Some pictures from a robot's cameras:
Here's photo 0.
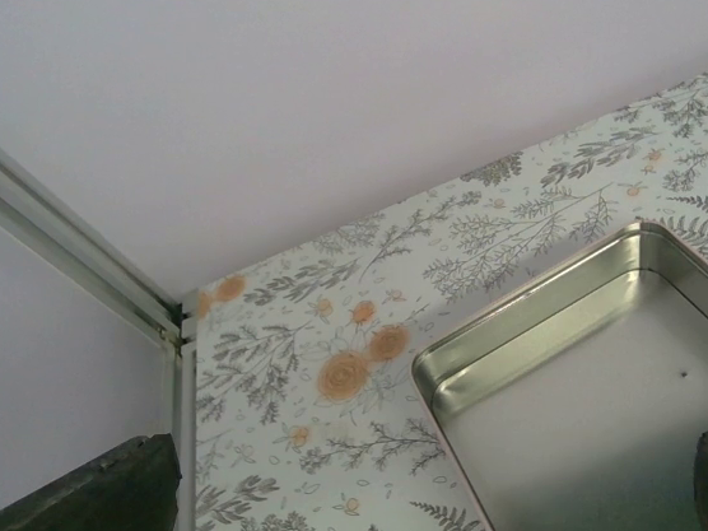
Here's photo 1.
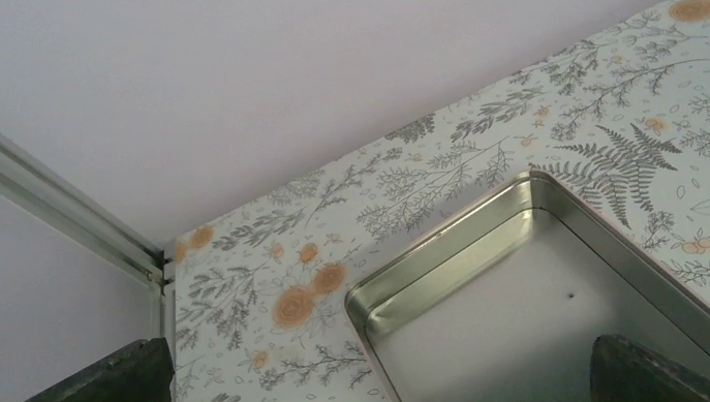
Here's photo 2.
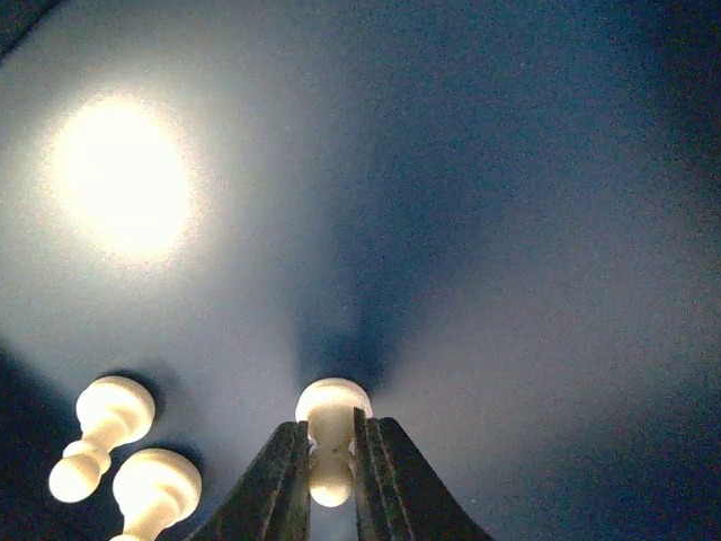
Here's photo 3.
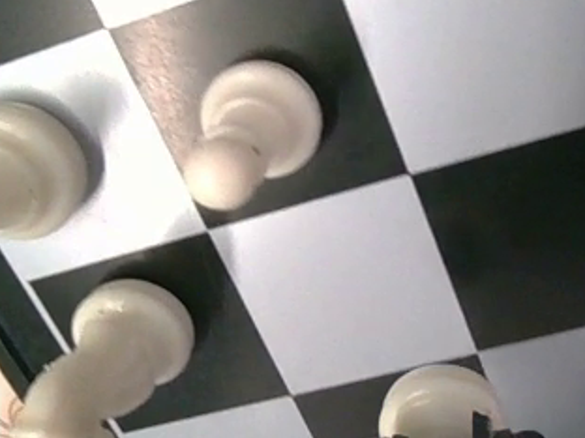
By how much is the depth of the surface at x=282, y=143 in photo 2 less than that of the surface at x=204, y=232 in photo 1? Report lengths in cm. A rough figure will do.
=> 42 centimetres
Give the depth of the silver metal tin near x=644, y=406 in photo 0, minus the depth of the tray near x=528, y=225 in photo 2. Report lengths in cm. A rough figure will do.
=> 22 centimetres
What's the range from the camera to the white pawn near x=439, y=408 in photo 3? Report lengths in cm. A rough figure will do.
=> 10 centimetres
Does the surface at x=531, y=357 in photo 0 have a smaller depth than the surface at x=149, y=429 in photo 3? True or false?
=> false
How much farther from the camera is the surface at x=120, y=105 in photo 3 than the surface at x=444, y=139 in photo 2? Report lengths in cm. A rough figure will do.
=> 4 centimetres
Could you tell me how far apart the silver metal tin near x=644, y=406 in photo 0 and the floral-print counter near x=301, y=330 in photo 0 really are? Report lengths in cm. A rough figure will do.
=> 26 centimetres
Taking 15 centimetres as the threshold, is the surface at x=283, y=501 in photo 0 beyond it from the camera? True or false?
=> true
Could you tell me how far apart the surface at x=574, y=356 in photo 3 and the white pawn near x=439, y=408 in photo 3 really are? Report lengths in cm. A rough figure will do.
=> 3 centimetres
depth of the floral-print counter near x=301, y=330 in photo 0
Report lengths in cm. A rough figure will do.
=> 45 centimetres
